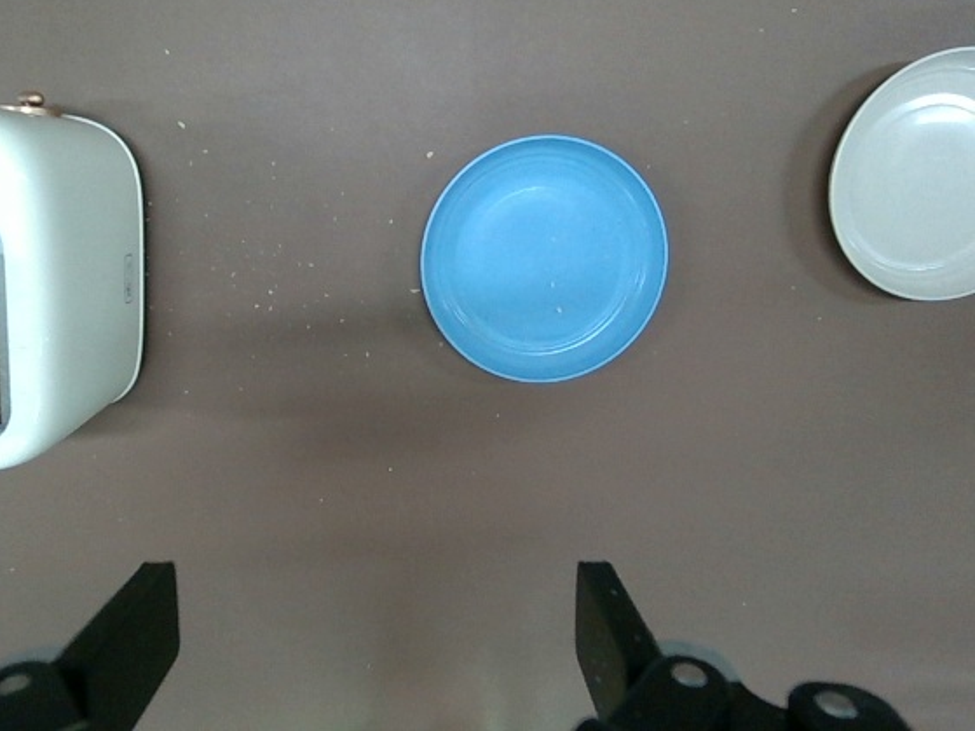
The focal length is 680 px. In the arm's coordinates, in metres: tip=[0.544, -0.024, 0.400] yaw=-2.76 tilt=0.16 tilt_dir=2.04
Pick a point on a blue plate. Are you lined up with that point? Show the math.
Blue plate: at (543, 259)
Spot straight below the gripper: (402, 272)
Gap right in the image ≈ 0.116 m
Gap up in the image ≈ 0.010 m
Image right, in the arm's axes = (cos(yaw), sin(yaw)) = (cos(-2.76), sin(-2.76)) = (-0.928, -0.372)
Image up, in the arm's axes = (-sin(yaw), cos(yaw)) = (0.372, -0.928)
Move = gap right × image right + gap up × image up = 0.116 × (-0.928, -0.372) + 0.010 × (0.372, -0.928) = (-0.104, -0.052) m
Target = tip + move = (0.544, -0.024) + (-0.104, -0.052) = (0.440, -0.076) m
Distance to move = √((-0.104)² + (-0.052)²) = 0.116 m
Lined up (within 0.02 m)? 0.116 ≥ 0.02, so no
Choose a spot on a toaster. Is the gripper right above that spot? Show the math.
Toaster: at (70, 280)
Spot straight below the gripper: (402, 272)
Gap right in the image ≈ -0.207 m
Gap up in the image ≈ 0.025 m
Image right, in the arm's axes = (cos(yaw), sin(yaw)) = (cos(-2.76), sin(-2.76)) = (-0.928, -0.372)
Image up, in the arm's axes = (-sin(yaw), cos(yaw)) = (0.372, -0.928)
Move = gap right × image right + gap up × image up = -0.207 × (-0.928, -0.372) + 0.025 × (0.372, -0.928) = (0.201, 0.054) m
Target = tip + move = (0.544, -0.024) + (0.201, 0.054) = (0.745, 0.030) m
Distance to move = √(0.201² + 0.054²) = 0.208 m
Lined up (within 0.02 m)? 0.208 ≥ 0.02, so no
